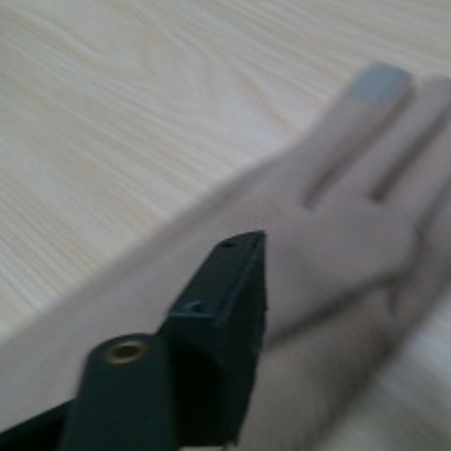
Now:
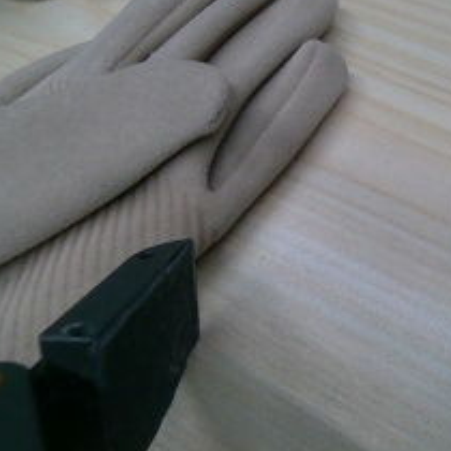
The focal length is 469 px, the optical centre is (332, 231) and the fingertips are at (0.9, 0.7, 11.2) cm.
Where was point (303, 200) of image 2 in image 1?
out of view
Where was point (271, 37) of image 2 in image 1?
[435, 174]
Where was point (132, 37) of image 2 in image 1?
[322, 166]
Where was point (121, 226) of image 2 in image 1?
[324, 341]
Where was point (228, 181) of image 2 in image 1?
[405, 306]
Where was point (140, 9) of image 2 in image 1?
[327, 140]
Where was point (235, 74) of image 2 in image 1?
[408, 211]
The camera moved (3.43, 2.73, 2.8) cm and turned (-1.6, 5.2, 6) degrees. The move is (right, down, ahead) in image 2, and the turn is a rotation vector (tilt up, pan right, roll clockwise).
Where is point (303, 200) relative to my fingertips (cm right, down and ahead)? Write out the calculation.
Same point in image 1: out of view, so can't triangulate
Depth ≈ 12.1 cm
Right of the camera = (x - centre x) * depth / focal length = (303 - 332) * 12.1 / 469 = -0.7 cm
Down from the camera = (y - centre y) * depth / focal length = (200 - 231) * 12.1 / 469 = -0.8 cm
Offset = (right, down, depth) - fingertips = (-0.7, -0.8, 12.1) - (0.9, 0.7, 11.2) = (-1.6, -1.5, 0.9) cm
Between the fingers? maybe
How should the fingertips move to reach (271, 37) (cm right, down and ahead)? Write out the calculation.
Same point in image 1: (435, 174)
Lens distortion: small
Without the rotation = (435, 174) rotated by (1.6, -5.2, -6) degrees = (384, 153)
Parallax in y = 153 - 37 = 116 px
Pixels from centre = 153 - 231 = -78 px
Depth = (focal length * move down - pixels from centre * move ahead) / parallax = (469 * 2.73 - (-78) * 2.8) / 116 = (1280.37 - (-218.4)) / 116 = 1498.77 / 116 = 12.9 cm
Right of the camera = (x - centre x) * depth / focal length = (271 - 332) * 12.9 / 469 = -1.7 cm
Down from the camera = (y - centre y) * depth / focal length = (37 - 231) * 12.9 / 469 = -5.3 cm
Offset = (right, down, depth) - fingertips = (-1.7, -5.3, 12.9) - (0.9, 0.7, 11.2) = (-2.6, -6.0, 1.7) cm
Between the fingers? no
